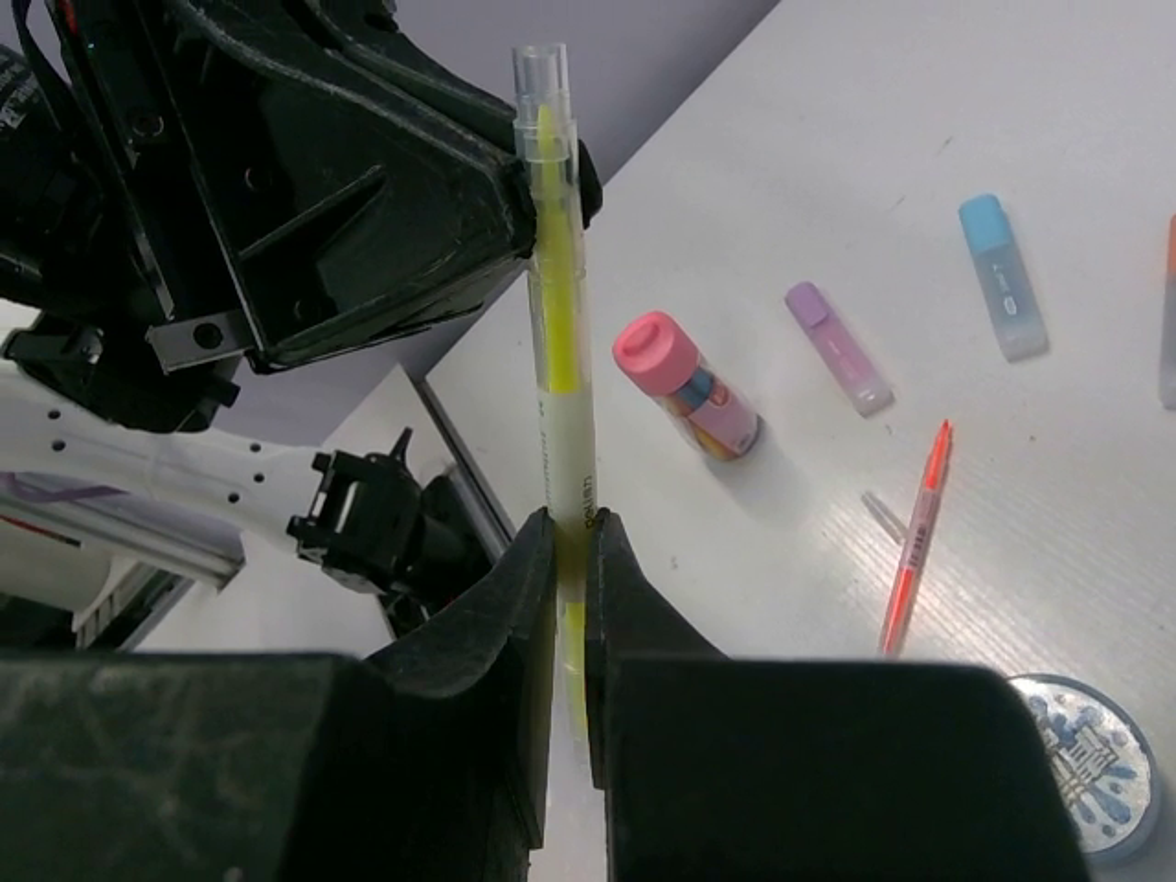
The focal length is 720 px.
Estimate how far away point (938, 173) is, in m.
0.507
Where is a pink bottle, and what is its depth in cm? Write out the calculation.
Pixel: (655, 353)
Endpoints: (667, 408), (709, 367)
Size in pixels = √((709 − 667)² + (408 − 367)²) = 59 px
Real size ≈ 3.6 cm
Distance from the camera = focal length × real size ÷ size in pixels = 720 × 3.6 ÷ 59 = 43.9 cm
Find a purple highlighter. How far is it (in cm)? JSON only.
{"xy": [848, 362], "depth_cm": 46.2}
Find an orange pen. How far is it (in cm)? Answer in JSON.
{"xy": [921, 528], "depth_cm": 39.3}
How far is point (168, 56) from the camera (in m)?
0.148
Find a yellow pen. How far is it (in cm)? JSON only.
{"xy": [544, 138], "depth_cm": 11.0}
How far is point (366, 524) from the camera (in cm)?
47.8
